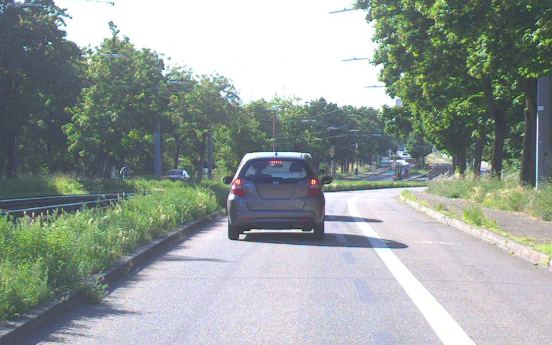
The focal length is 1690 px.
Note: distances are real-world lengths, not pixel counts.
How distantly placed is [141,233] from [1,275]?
9.35m

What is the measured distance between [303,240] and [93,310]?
502 inches

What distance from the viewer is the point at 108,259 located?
1905cm

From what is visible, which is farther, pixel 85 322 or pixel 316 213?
pixel 316 213

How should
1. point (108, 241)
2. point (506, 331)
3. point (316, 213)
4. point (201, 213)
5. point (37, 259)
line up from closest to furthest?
point (506, 331)
point (37, 259)
point (108, 241)
point (316, 213)
point (201, 213)

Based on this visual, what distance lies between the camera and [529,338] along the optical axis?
13754 mm

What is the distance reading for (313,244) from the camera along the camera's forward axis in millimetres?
26937

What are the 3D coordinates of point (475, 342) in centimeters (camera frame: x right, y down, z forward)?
(157, 133, 1327)

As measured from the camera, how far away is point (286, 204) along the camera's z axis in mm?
28101

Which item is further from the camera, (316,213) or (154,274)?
(316,213)

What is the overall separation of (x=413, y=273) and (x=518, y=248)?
7.55 meters

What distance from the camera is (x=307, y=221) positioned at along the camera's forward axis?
92.1ft

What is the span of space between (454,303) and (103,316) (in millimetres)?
3662

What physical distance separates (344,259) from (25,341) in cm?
1118

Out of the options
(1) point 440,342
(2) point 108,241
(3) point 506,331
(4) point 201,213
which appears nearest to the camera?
(1) point 440,342

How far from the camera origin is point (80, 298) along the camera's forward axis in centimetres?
1532

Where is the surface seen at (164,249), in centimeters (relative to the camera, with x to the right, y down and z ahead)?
(-156, 108, 2381)

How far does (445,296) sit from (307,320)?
3.11 metres

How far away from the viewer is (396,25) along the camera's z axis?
200 feet

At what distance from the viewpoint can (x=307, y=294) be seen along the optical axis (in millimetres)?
17695

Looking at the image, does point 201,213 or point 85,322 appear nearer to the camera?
point 85,322

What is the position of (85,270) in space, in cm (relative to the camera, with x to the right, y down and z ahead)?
(-188, 96, 1684)

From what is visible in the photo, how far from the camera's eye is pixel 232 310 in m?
15.8
